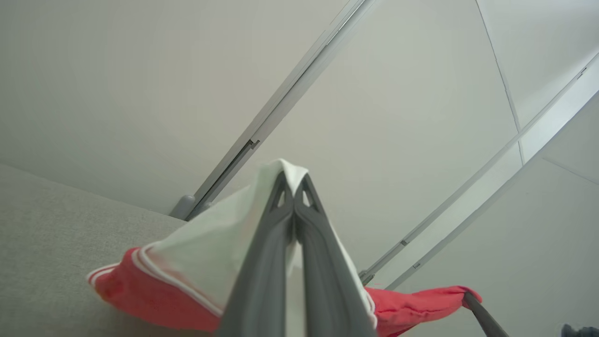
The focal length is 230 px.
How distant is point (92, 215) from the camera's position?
314 mm

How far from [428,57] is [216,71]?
2.216ft

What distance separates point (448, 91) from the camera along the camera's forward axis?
85.7cm

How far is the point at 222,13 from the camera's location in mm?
502

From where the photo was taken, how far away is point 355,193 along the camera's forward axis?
942 millimetres

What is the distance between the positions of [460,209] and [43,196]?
160.5cm

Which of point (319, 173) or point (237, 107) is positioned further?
point (319, 173)

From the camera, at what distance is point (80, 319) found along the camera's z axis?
0.688 ft

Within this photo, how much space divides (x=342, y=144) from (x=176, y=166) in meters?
0.525

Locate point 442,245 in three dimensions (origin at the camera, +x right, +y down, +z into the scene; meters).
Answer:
(0.813, 0.479, 1.275)

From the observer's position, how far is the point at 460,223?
1273mm

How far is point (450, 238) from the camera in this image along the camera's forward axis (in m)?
1.265

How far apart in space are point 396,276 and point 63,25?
5.489ft

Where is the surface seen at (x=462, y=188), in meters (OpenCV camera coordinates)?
(0.885, 0.148, 1.225)

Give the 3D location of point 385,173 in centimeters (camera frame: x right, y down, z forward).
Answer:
(35.9, 5.0, 95.0)

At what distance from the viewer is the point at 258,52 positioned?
0.568 m

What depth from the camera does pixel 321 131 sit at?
743 millimetres

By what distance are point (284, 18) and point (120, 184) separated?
602 mm

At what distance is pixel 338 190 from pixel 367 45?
0.514 metres

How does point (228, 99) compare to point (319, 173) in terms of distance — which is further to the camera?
point (319, 173)

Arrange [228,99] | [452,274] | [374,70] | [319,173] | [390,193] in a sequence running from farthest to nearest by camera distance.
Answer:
[452,274]
[390,193]
[319,173]
[374,70]
[228,99]

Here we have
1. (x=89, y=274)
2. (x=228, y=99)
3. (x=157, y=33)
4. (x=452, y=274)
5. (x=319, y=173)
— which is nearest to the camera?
(x=89, y=274)

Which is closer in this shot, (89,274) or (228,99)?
(89,274)
